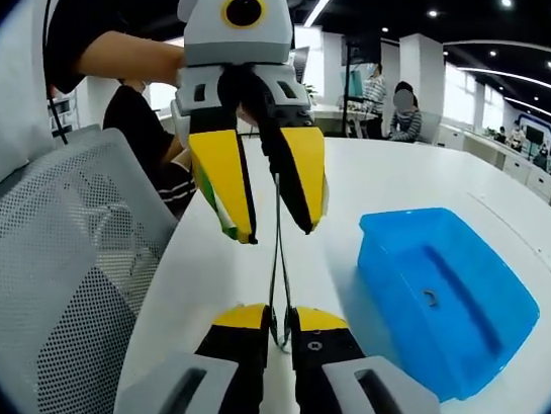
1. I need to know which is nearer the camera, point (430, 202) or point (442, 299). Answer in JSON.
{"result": "point (442, 299)"}
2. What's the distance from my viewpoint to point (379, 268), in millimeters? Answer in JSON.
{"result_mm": 146}
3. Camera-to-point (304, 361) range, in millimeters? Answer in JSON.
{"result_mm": 59}
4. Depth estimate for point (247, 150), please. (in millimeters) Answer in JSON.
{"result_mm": 571}
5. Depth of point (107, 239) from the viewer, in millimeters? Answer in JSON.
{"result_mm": 190}
